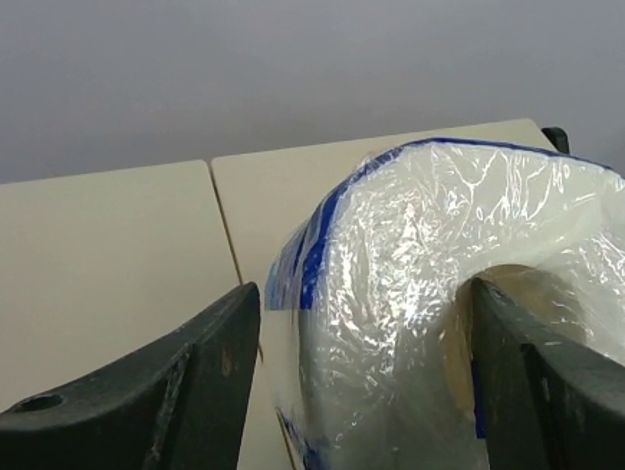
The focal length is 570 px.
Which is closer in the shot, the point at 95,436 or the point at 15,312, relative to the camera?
the point at 95,436

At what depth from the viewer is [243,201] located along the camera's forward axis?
1.047 ft

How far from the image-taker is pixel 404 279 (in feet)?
0.43

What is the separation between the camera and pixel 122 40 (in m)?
0.45

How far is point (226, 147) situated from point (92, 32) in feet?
0.49

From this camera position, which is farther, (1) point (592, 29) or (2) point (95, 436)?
(1) point (592, 29)

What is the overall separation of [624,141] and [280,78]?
394mm

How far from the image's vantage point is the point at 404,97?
0.52 meters

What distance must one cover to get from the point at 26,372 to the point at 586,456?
23.5 centimetres

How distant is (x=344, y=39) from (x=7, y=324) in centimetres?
33.7

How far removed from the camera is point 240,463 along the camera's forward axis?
22.4 cm

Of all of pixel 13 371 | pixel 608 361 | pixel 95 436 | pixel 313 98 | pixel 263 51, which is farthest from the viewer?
pixel 313 98

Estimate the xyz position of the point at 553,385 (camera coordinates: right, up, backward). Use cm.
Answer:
(3.5, -2.2, -8.0)

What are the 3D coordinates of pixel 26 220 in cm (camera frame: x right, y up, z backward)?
(-14.3, 0.7, -29.9)

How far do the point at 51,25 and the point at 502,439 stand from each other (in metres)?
0.45

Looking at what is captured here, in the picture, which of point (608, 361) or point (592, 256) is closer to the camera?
point (608, 361)

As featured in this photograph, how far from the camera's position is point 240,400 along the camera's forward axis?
130 mm

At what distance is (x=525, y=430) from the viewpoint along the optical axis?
9.4 cm

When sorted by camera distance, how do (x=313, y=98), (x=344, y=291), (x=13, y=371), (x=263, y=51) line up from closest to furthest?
(x=344, y=291), (x=13, y=371), (x=263, y=51), (x=313, y=98)

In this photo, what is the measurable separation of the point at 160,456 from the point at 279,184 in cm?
25.7

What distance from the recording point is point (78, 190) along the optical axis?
315 millimetres

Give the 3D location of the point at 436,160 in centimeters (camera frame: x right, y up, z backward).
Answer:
(3.1, 1.9, -14.0)

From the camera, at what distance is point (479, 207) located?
13.8cm
